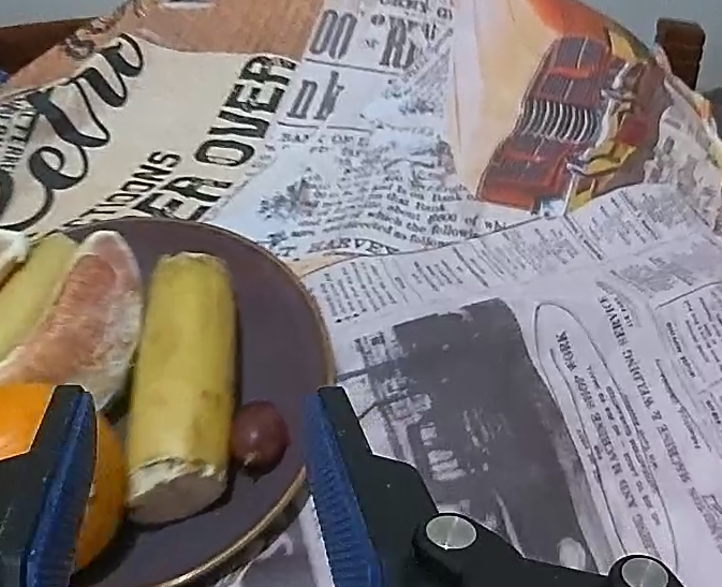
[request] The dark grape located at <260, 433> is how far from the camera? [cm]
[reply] roughly 22.8 cm
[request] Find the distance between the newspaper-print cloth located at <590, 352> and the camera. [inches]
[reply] roughly 11.1 in
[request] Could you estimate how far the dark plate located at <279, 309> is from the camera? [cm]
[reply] roughly 27.4 cm
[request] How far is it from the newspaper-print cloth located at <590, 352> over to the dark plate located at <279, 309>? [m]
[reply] roughly 0.138 m
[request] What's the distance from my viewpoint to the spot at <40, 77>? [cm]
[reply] roughly 57.8 cm
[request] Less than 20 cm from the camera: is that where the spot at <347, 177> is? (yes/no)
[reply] no
